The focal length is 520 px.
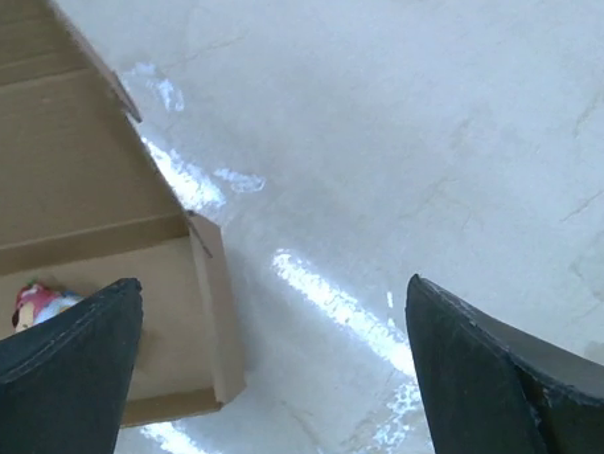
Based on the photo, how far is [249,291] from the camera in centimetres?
31.7

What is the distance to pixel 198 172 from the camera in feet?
1.078

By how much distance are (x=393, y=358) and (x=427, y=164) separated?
0.402 ft

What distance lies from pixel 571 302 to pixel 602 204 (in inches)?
2.61

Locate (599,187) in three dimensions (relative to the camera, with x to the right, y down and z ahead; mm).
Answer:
(189, -25, 338)

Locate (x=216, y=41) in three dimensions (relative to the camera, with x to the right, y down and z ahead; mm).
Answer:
(-58, -124, 345)

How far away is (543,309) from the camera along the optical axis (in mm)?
323

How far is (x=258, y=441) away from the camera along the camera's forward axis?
30.3 centimetres

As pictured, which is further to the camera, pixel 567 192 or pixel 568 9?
pixel 568 9

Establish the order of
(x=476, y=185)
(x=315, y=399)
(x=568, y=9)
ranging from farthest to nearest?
1. (x=568, y=9)
2. (x=476, y=185)
3. (x=315, y=399)

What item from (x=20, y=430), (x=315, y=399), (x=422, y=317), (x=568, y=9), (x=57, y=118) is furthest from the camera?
(x=568, y=9)

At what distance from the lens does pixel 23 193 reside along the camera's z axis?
22.7cm

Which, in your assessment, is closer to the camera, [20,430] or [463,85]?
[20,430]

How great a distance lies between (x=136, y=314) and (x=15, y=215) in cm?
14.0

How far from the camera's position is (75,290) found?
30.8 cm

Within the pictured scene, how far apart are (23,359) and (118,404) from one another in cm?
4.5

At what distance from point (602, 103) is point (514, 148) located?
6.8cm

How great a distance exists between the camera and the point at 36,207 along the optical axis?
238 millimetres

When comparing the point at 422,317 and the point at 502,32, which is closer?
the point at 422,317

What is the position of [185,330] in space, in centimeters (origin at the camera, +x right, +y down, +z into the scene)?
(-6.9, 6.1, 30.3)

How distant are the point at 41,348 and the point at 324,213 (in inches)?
9.76

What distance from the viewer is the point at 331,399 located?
1.012 feet

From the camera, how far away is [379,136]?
0.338 metres
